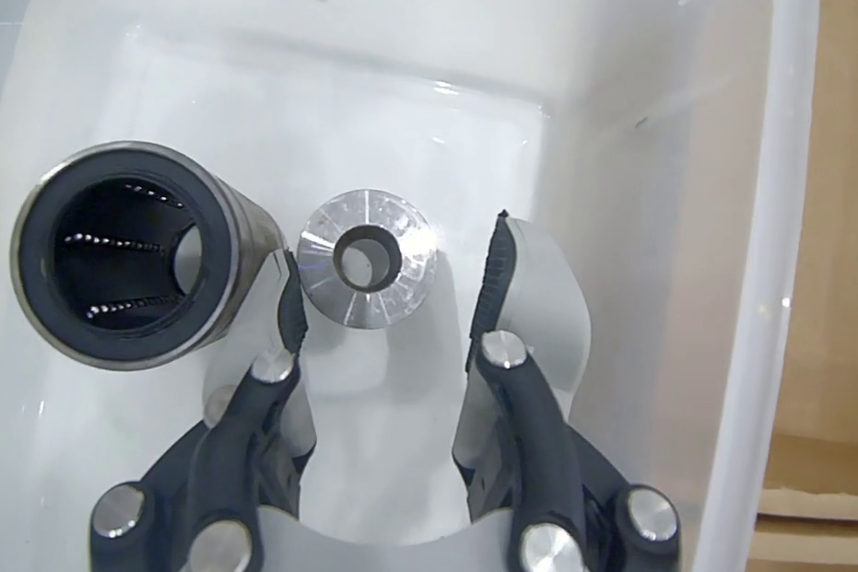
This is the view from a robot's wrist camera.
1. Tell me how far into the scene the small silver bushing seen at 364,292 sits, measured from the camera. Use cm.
11.9
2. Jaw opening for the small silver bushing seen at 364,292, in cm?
3.8
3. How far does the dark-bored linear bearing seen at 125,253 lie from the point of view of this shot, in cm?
12.5
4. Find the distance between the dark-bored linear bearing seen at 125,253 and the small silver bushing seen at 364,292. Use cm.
7.0
